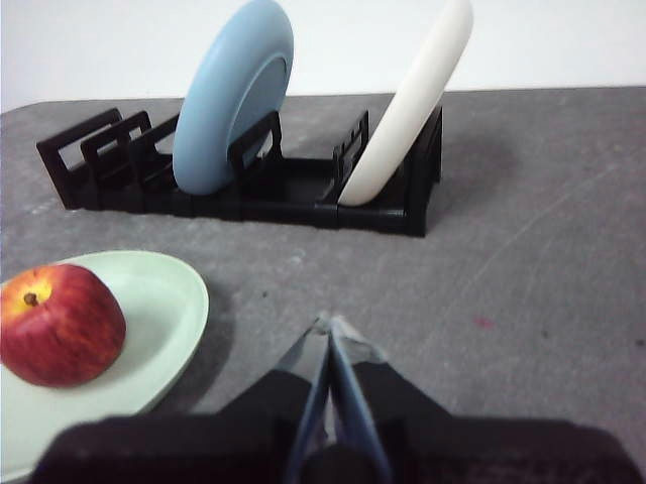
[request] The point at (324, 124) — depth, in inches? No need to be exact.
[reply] Approx. 26 in.
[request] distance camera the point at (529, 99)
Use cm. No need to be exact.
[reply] Approx. 65 cm.
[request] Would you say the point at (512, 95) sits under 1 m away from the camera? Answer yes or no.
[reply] Yes.
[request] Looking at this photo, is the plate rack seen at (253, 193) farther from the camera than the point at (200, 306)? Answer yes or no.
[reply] Yes.
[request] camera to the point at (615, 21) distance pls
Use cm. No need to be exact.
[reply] Approx. 62 cm.
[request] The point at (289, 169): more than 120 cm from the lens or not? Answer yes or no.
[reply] No.
